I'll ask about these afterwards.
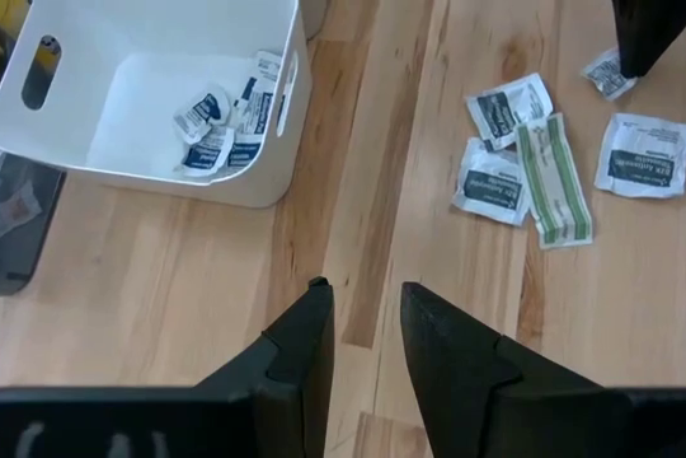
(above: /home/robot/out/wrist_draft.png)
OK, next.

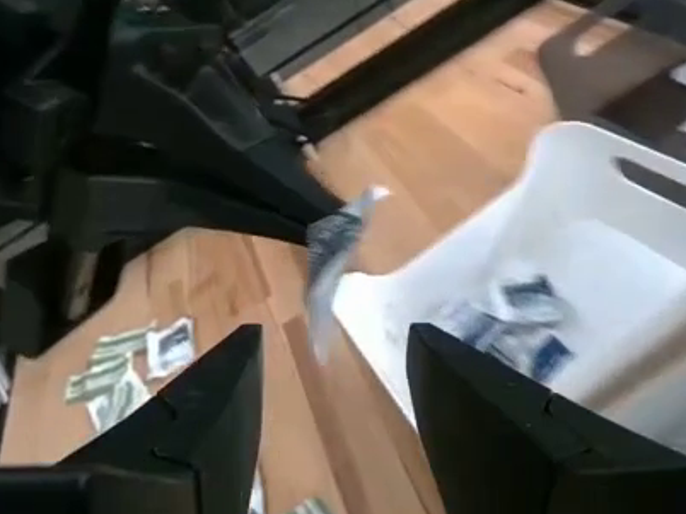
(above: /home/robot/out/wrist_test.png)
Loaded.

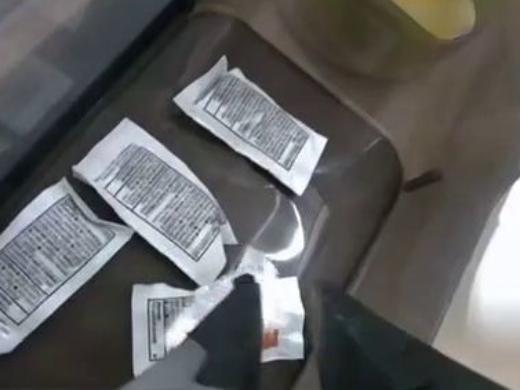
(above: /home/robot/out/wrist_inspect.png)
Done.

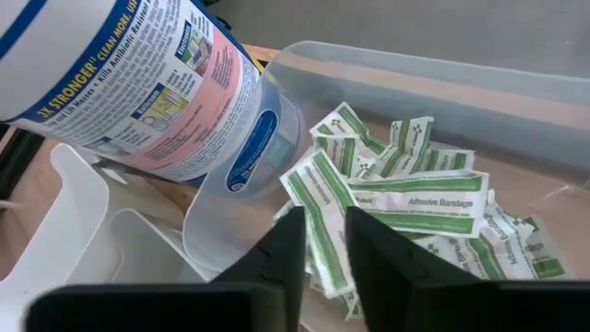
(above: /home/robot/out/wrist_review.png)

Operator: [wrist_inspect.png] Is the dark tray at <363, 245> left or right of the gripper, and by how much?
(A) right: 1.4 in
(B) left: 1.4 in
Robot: A
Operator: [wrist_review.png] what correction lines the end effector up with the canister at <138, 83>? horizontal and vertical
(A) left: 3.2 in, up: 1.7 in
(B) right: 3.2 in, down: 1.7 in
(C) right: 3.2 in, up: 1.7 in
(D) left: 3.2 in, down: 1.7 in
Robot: A
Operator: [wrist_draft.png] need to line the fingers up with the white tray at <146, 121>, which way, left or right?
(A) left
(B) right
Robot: A
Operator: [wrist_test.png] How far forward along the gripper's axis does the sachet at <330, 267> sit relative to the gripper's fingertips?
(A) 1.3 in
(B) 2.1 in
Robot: B
